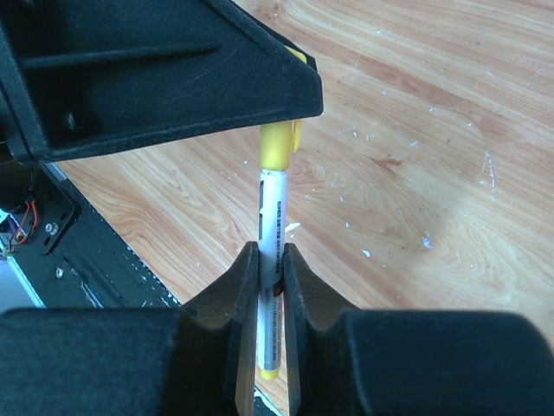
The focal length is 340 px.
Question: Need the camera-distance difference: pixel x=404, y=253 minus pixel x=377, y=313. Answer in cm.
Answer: 20.9 cm

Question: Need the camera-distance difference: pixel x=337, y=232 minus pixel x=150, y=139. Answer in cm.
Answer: 17.1 cm

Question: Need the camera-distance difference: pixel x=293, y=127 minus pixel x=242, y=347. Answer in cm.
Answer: 4.9 cm

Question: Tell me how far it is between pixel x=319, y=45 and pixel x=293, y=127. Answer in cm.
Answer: 22.4 cm

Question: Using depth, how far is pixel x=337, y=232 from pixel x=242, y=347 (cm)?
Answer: 20.6 cm

